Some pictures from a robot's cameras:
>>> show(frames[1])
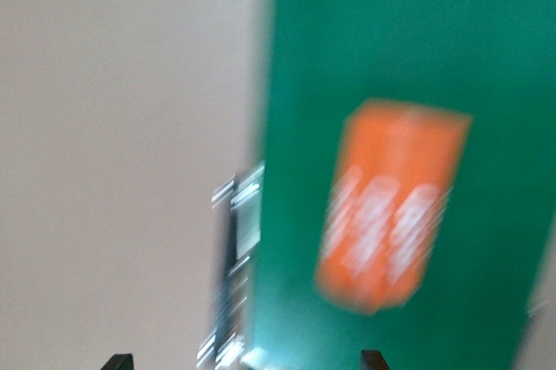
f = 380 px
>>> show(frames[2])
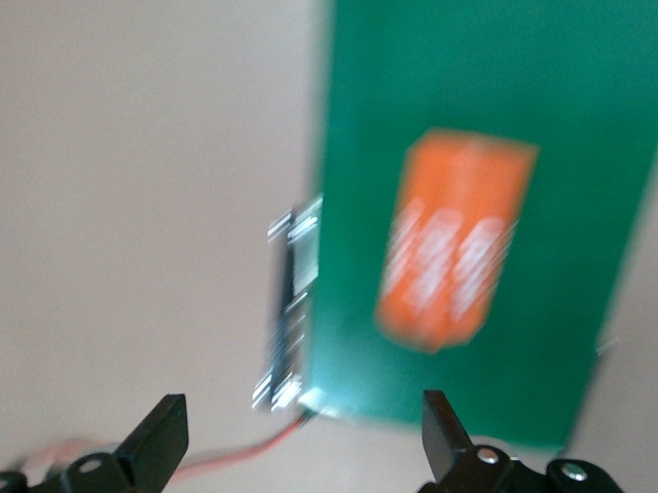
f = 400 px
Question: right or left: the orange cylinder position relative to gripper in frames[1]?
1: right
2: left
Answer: 1

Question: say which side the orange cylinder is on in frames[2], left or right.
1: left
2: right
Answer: 2

